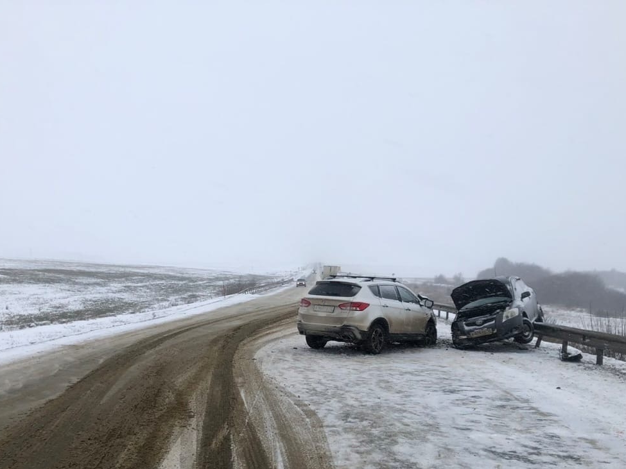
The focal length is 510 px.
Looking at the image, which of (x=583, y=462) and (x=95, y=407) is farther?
(x=95, y=407)

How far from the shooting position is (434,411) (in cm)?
673

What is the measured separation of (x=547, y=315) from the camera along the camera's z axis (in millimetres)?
35301

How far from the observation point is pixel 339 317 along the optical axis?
11585 millimetres

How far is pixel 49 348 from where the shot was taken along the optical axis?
12.1 m

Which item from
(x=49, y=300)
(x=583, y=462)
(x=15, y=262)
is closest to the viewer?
(x=583, y=462)

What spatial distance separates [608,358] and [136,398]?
1026 cm

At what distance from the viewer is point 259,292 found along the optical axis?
40134 millimetres

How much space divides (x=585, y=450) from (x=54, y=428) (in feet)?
19.2

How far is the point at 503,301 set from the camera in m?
12.6

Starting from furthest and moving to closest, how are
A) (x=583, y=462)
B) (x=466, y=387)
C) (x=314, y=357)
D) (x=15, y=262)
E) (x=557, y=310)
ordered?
(x=15, y=262), (x=557, y=310), (x=314, y=357), (x=466, y=387), (x=583, y=462)

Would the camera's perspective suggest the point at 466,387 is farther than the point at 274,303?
No

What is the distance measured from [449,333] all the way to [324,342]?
573 centimetres

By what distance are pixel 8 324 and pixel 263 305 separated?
12611 mm

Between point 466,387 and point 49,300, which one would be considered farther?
point 49,300

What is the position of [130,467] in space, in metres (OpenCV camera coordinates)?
(-1.68, 2.15, 4.69)

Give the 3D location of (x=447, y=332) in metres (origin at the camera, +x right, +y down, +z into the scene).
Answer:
(4.48, 3.27, 16.76)

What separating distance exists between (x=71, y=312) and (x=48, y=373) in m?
14.1

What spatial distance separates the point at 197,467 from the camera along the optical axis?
4.71 meters

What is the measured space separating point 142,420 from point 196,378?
8.22 feet

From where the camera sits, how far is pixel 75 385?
8.19m

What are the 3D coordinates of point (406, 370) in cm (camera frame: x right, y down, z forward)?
(181, 263, 976)

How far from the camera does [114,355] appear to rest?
11077 mm
